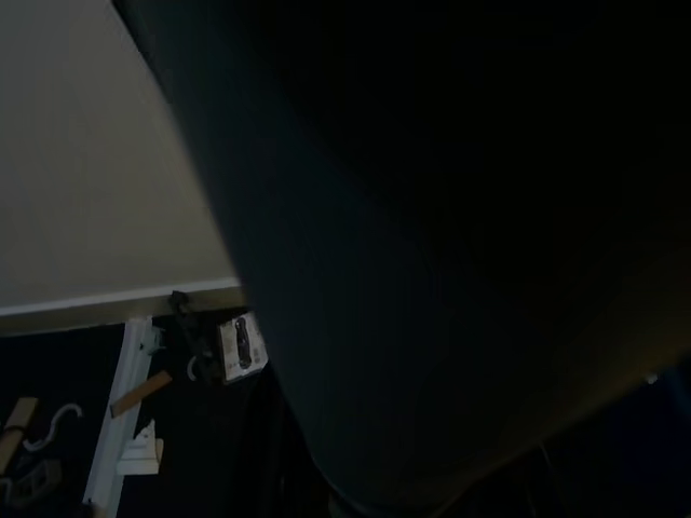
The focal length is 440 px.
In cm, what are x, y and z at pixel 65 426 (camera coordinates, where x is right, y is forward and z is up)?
(-51.5, 77.7, -30.4)

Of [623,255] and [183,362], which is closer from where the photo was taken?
[623,255]

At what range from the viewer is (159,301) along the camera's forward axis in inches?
32.53

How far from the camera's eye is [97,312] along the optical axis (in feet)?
2.780

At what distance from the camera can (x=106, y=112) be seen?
0.516 metres

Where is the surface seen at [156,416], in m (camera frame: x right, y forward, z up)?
(-0.343, 0.762, -0.278)

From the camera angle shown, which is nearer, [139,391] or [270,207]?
[270,207]

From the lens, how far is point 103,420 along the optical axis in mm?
773

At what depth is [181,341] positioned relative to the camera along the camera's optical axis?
0.831 meters

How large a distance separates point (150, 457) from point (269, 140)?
830 millimetres

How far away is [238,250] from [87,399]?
0.923m

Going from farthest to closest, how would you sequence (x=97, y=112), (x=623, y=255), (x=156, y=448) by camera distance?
(x=156, y=448), (x=97, y=112), (x=623, y=255)

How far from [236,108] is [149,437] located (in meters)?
0.839

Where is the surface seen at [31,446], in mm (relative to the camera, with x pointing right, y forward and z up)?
(-566, 765, -333)

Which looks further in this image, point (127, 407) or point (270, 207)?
point (127, 407)

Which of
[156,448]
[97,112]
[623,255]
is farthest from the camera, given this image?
[156,448]

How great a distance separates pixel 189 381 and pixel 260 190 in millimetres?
827

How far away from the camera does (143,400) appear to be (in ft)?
2.563

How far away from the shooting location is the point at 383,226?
4.2 cm

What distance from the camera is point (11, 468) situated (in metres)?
0.748

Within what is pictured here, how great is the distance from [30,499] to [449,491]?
90.8cm

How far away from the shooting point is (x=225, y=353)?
799 millimetres

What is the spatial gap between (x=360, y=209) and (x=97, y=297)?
3.023ft
